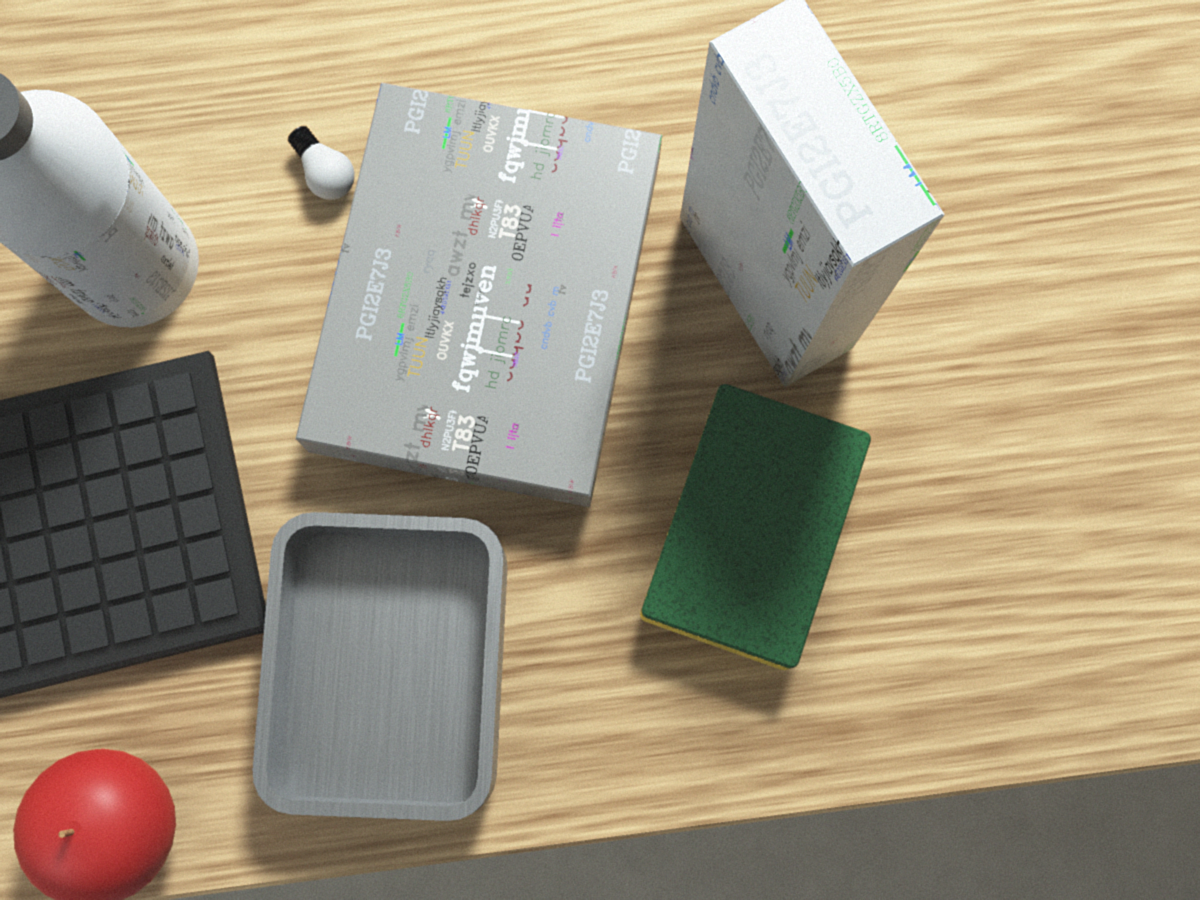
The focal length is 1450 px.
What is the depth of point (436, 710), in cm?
63.6
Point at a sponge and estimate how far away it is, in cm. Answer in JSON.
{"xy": [756, 527], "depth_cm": 62.7}
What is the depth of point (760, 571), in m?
0.623
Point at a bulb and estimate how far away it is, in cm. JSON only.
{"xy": [322, 165], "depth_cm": 66.2}
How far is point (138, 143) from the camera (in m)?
0.688
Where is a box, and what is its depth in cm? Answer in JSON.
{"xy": [799, 191], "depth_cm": 50.1}
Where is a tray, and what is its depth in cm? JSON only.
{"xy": [381, 667], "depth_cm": 63.9}
